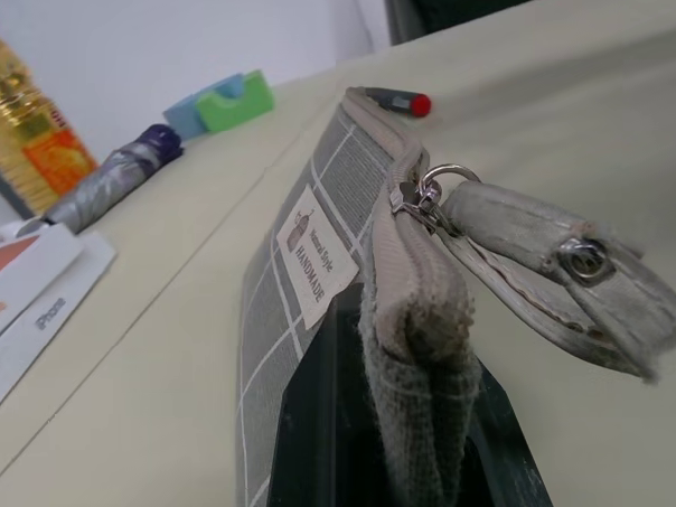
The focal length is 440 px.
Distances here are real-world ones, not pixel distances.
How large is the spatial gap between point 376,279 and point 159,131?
58.0 cm

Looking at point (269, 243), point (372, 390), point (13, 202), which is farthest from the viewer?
point (13, 202)

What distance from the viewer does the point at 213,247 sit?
0.319 m

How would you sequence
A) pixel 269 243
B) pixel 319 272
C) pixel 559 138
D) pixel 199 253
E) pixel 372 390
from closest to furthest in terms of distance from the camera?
pixel 372 390 → pixel 319 272 → pixel 269 243 → pixel 559 138 → pixel 199 253

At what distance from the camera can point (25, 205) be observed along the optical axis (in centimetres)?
58.8

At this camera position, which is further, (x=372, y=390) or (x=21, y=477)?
(x=21, y=477)

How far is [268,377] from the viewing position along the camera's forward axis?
0.147 metres

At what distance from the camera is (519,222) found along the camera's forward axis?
69 millimetres

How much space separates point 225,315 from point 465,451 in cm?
19.7

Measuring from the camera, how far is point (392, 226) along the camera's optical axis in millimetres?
76

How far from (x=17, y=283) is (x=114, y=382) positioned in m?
0.119

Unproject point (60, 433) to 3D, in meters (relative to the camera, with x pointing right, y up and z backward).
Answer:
(-0.138, -0.090, -0.215)

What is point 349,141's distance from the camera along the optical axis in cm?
16.1

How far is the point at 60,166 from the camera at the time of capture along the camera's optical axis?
0.514m

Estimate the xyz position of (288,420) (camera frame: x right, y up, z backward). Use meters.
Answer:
(-0.007, -0.024, -0.063)

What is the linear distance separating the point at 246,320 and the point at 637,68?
29.0 cm

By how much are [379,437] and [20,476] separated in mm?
222

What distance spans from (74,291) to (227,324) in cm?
16.9

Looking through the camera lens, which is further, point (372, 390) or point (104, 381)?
point (104, 381)

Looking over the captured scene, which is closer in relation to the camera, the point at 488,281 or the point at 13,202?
the point at 488,281

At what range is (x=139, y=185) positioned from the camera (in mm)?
543

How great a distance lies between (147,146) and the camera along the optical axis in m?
0.550

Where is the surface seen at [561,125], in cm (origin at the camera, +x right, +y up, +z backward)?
(13.2, 7.5, -25.9)
